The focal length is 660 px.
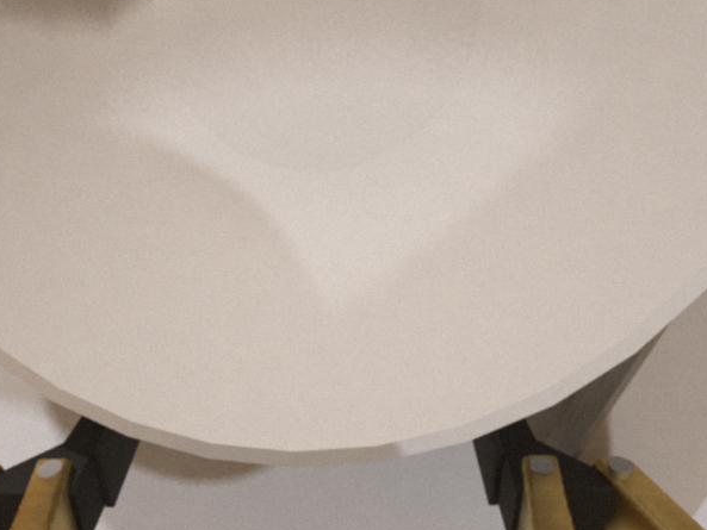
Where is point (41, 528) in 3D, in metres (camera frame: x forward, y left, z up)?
(0.114, 0.054, -0.046)

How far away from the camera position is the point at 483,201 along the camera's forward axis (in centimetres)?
14.5

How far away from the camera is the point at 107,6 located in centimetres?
15.3

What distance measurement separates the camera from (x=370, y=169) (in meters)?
0.154

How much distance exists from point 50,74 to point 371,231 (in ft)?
0.267

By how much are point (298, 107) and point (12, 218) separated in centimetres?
6.7

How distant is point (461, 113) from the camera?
15.0 centimetres

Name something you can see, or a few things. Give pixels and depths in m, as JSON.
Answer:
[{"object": "bowl", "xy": [327, 175], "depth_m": 0.155}, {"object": "block", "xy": [683, 388], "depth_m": 0.138}]

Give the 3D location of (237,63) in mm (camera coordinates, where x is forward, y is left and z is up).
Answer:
(154, 27, 47)

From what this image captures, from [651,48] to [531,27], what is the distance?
0.027 metres

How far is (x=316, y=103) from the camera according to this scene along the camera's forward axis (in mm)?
153

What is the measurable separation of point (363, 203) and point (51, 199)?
6.9 cm

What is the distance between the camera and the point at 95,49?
0.153m

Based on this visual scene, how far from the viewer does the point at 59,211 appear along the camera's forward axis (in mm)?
144

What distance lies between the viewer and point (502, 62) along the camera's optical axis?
14.7 cm

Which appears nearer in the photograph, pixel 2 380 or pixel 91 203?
pixel 91 203
